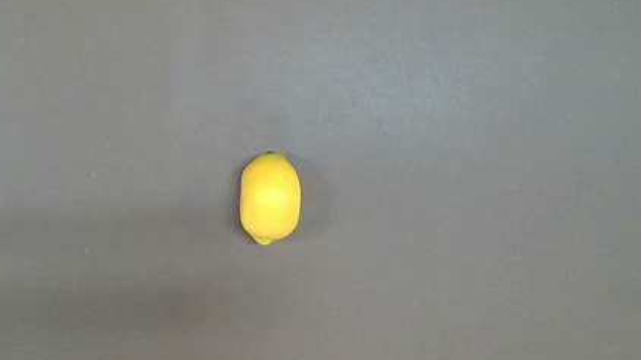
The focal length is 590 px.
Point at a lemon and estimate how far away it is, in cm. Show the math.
Location: (271, 201)
Edge pixels: (270, 152), (270, 242)
Span in the image = 242 - 152 = 90 px
True span ≈ 8.7 cm
Distance = focal length * true span / span in the image = 590 * 8.7 / 90 = 57.0 cm
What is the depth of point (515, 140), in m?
0.611
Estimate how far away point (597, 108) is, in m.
0.605
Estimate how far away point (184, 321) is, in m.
0.644
